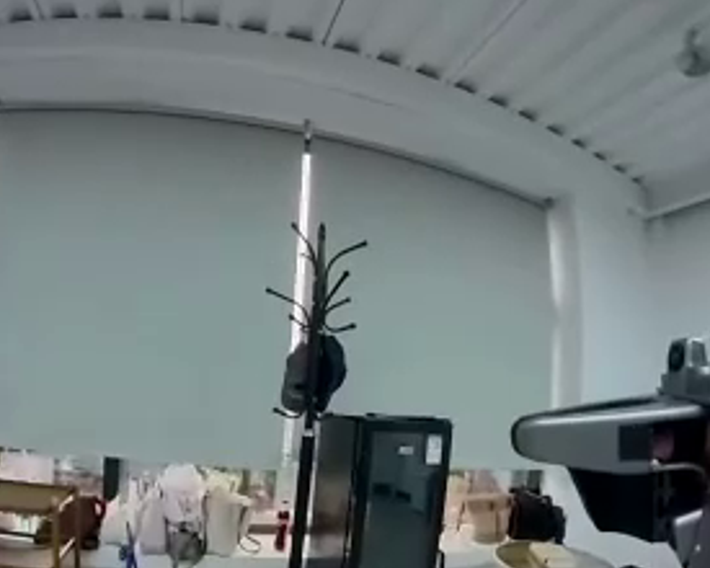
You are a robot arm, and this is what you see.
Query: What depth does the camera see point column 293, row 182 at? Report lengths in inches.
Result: Close to 87 inches.
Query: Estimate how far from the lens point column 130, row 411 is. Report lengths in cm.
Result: About 154 centimeters from the camera.
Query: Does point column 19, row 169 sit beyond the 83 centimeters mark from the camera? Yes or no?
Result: yes
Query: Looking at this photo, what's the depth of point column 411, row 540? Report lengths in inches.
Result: I'd say 51 inches.
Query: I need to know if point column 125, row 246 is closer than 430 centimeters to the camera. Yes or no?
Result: yes
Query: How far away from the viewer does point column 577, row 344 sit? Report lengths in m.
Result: Around 2.55 meters.
